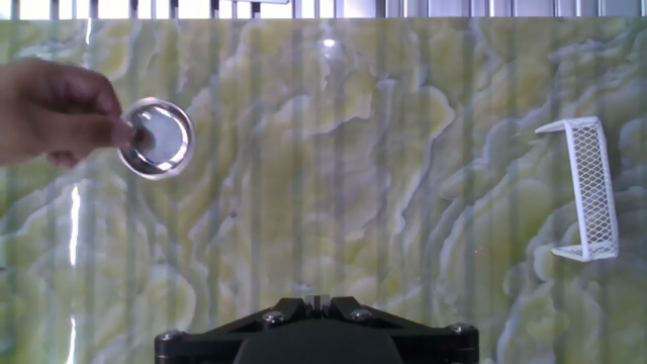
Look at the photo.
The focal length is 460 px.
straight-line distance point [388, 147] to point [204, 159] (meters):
0.176
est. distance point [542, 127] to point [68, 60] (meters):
0.451
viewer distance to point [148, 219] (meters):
0.440
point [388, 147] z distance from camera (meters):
0.430
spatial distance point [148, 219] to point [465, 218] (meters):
0.301
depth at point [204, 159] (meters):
0.438
